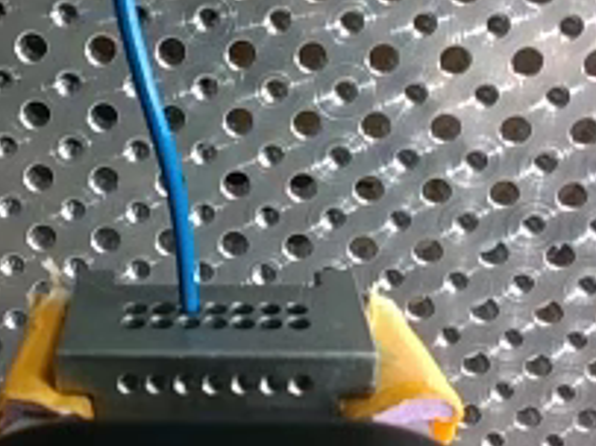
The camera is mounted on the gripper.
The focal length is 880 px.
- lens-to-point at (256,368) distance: 11 cm
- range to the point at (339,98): 26 cm
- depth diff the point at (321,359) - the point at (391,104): -15 cm
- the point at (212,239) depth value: 27 cm
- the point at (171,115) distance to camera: 26 cm
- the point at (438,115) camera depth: 26 cm
